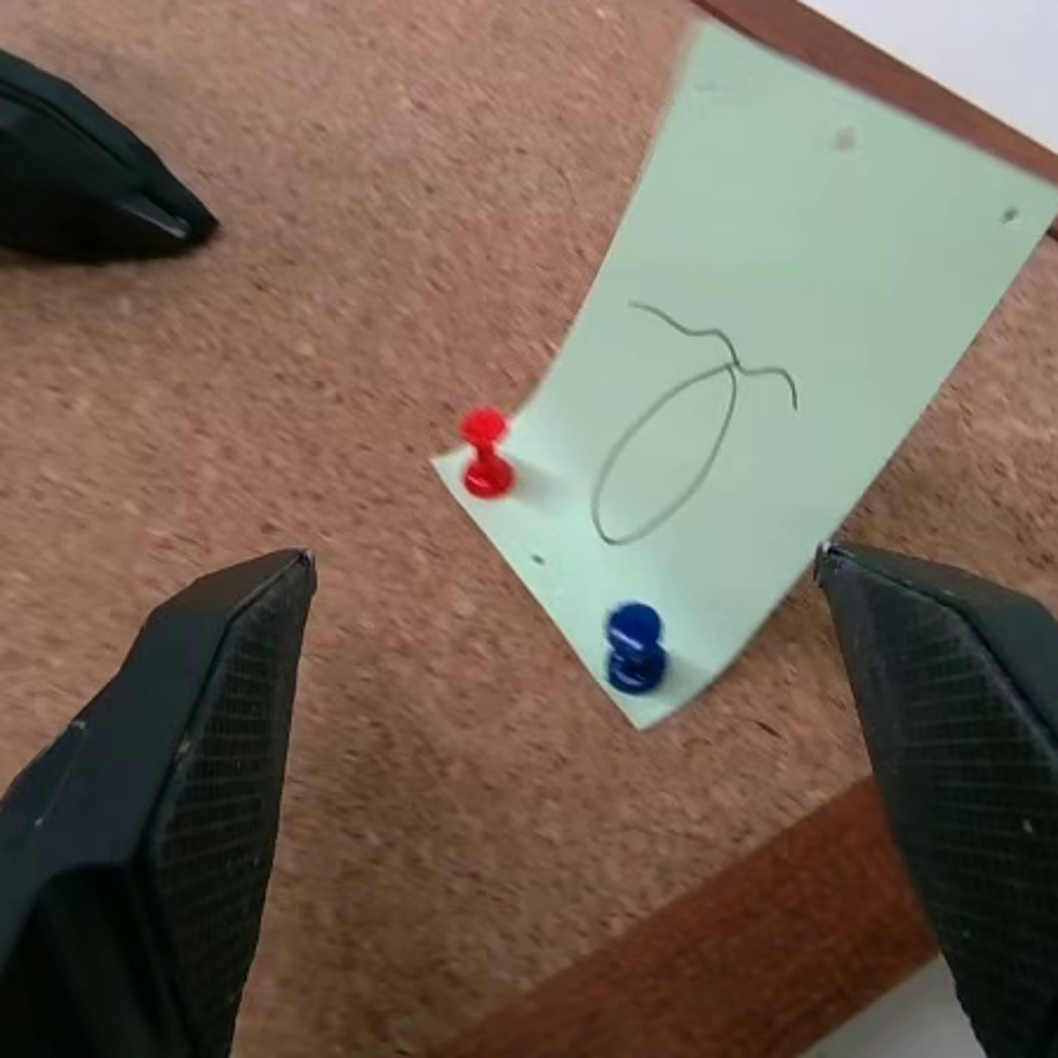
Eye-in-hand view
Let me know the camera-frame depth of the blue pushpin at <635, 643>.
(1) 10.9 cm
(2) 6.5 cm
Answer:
(1)
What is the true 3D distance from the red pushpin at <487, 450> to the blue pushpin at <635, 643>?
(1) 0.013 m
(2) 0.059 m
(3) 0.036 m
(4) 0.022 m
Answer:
(3)
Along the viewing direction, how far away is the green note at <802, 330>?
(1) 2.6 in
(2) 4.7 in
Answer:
(2)
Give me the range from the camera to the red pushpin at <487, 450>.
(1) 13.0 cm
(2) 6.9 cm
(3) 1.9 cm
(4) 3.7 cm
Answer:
(1)
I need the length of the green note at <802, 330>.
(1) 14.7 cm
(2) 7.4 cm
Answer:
(2)
